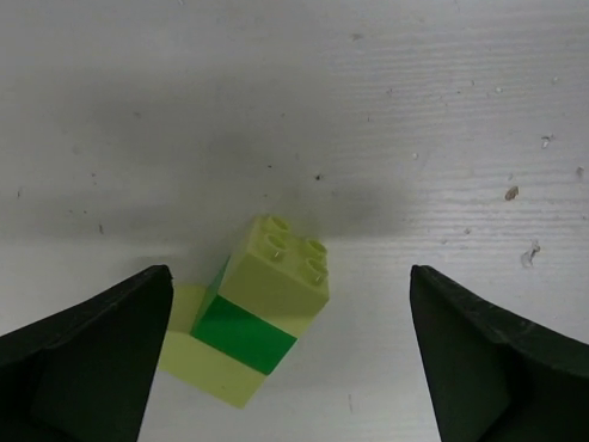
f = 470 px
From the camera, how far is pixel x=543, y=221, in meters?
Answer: 0.171 meters
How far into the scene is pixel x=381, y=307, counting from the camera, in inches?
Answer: 7.4 inches
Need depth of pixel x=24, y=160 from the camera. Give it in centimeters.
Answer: 17.0 centimeters
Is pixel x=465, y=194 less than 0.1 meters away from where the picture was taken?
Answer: no
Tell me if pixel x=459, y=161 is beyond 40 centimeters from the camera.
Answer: no
